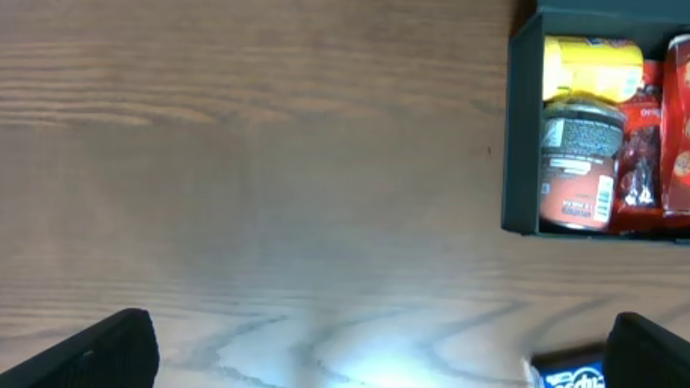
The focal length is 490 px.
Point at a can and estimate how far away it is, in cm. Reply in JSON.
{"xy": [586, 120], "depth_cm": 40.1}
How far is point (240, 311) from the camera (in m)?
0.45
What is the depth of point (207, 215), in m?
0.45
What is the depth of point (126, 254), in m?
0.45
